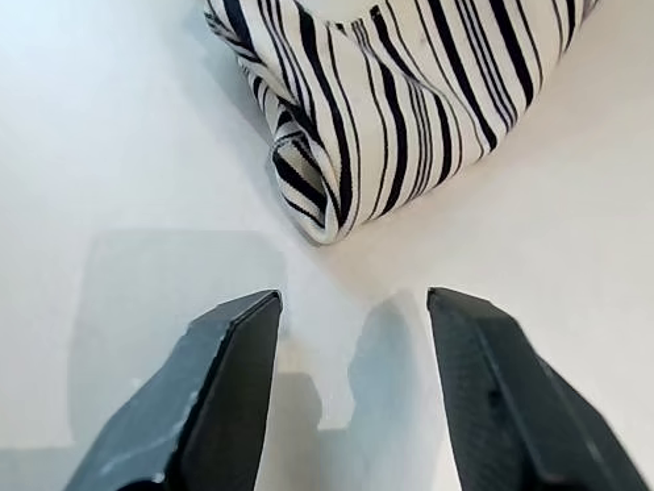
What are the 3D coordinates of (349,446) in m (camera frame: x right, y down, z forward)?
(0.006, 0.052, 0.100)

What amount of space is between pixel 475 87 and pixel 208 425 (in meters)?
0.132

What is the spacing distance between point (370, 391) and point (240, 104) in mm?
102

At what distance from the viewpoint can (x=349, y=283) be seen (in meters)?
0.119

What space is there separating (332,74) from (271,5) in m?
0.024

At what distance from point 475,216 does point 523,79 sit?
0.054 meters

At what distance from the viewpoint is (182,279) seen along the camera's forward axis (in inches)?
4.55

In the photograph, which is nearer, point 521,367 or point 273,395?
point 521,367

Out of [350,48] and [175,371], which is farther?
[350,48]

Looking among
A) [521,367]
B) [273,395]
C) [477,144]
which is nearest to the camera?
[521,367]

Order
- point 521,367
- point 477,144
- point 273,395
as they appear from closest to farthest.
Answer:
point 521,367 → point 273,395 → point 477,144

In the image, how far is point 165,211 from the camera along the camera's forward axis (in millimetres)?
123

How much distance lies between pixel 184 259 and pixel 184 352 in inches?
2.05

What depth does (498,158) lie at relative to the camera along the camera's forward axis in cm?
14.4

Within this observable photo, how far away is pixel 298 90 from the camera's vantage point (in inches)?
4.55

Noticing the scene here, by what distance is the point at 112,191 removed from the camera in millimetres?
125

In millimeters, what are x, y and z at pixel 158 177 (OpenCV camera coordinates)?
(-50, -20, 127)

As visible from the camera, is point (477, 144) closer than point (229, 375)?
No

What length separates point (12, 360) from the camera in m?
0.103

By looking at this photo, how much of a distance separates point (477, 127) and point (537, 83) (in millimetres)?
32

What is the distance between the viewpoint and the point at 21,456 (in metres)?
0.094

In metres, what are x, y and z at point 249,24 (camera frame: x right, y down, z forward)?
(-0.020, -0.059, 0.114)

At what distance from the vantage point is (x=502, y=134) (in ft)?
0.457
